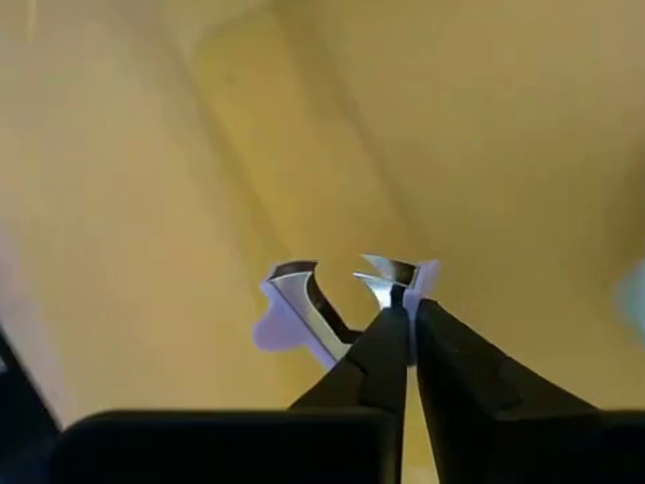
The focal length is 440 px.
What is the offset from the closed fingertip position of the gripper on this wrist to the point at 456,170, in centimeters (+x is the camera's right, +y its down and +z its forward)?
(1.8, -4.1, 1.8)

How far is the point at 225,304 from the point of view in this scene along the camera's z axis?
0.178m

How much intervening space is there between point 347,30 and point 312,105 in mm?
25

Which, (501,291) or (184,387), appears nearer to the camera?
(501,291)

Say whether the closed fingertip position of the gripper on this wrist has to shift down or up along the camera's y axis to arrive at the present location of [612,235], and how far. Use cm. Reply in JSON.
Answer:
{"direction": "up", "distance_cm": 2.1}

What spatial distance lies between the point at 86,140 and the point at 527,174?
0.561ft

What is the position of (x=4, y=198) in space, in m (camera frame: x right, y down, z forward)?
(-0.150, -0.021, 0.222)

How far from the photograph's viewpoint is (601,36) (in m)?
0.102

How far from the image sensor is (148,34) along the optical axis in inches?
6.38

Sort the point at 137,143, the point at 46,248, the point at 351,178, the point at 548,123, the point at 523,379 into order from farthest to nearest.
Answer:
the point at 46,248
the point at 137,143
the point at 351,178
the point at 548,123
the point at 523,379

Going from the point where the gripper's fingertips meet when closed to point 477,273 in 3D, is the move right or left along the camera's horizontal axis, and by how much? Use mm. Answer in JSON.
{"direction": "right", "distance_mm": 26}

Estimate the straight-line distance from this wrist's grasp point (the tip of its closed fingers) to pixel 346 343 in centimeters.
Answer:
2.4

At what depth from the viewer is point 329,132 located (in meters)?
0.140

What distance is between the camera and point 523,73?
112 millimetres

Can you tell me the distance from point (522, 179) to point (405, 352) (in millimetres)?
70

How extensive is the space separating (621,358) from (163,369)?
18.2 cm

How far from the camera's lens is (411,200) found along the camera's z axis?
5.27 inches

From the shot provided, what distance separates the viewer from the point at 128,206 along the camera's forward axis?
188 mm

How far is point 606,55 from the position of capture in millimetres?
102

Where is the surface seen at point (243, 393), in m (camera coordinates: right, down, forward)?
(-0.032, 0.064, 0.186)

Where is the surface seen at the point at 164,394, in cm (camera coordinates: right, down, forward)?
(-7.3, 7.1, 20.9)

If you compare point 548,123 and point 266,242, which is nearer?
point 548,123

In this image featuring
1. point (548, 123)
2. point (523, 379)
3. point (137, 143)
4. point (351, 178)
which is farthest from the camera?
point (137, 143)

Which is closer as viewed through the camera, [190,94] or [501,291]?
[501,291]

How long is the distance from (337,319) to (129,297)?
0.381ft

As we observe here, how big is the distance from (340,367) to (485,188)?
0.078 meters

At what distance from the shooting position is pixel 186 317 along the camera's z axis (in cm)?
19.0
